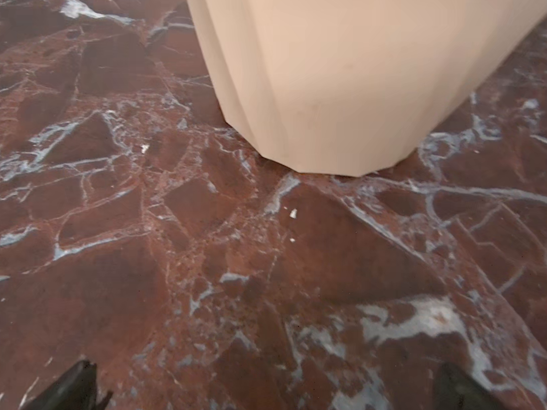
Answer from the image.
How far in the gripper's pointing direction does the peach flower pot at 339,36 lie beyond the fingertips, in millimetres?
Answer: 67 millimetres.
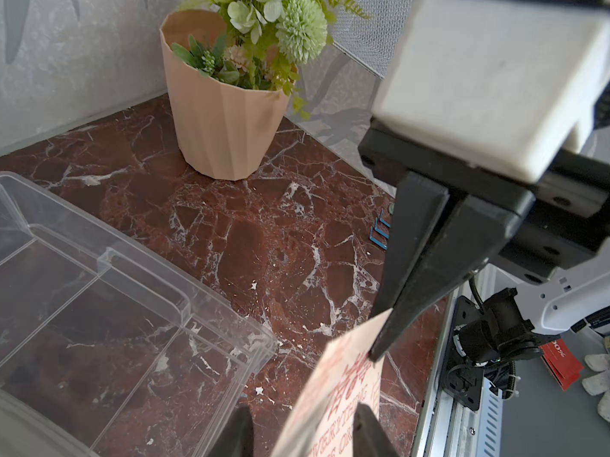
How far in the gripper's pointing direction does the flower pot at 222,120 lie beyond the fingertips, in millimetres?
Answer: 397 millimetres.
